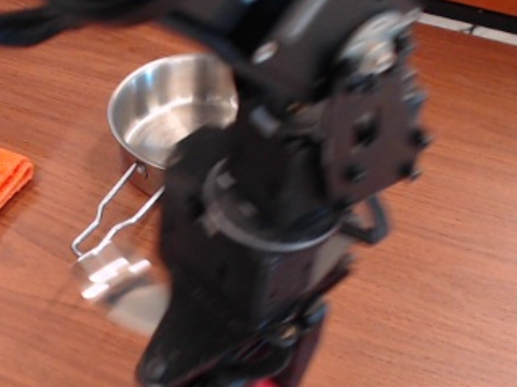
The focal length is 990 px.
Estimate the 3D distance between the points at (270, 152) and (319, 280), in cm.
7.5
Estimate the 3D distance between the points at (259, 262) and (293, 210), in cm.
2.5
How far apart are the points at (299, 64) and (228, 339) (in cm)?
11.4
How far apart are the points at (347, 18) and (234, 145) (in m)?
0.07
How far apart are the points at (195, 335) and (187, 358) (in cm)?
0.9
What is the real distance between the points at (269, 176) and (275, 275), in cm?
3.6
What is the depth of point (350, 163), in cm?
24.9
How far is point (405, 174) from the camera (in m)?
0.28
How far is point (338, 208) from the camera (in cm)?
28.1
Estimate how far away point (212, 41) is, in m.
0.20
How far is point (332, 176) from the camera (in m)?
0.25
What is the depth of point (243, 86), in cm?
26.1
